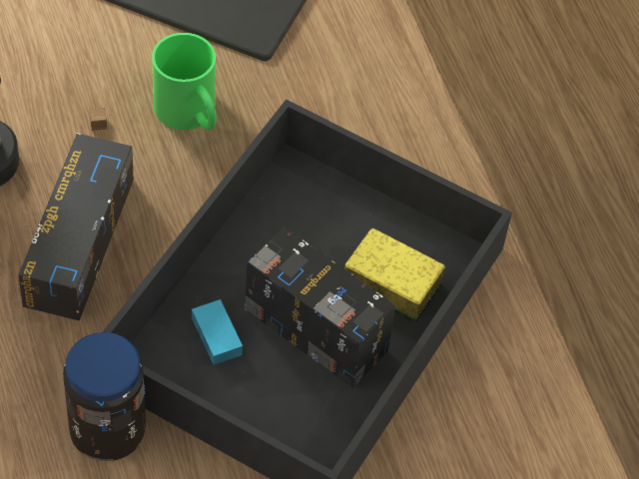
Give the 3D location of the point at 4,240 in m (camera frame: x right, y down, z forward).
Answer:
(-0.362, 0.002, 2.137)

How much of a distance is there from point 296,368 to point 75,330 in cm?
25.0

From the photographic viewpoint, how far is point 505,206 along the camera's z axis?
10.800 feet

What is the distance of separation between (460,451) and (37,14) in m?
0.788

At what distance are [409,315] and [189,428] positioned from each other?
0.938 feet

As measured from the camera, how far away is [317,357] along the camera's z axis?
81.03 inches

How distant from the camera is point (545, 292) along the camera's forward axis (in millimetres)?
3192

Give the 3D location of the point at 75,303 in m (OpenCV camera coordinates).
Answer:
(-0.270, 0.071, 2.053)

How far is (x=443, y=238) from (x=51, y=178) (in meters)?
0.467

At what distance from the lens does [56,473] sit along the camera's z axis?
6.475 ft

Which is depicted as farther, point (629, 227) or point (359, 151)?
point (629, 227)

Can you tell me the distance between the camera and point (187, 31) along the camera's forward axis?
2.326 meters

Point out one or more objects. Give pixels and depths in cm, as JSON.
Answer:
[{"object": "mug", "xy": [191, 94], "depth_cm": 218.9}]

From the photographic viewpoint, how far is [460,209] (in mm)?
2142

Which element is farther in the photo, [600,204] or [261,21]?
[600,204]

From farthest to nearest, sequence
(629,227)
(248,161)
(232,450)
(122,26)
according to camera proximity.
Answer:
(629,227) → (122,26) → (248,161) → (232,450)

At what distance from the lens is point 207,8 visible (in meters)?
2.338

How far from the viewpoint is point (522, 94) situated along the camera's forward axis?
343.9 centimetres
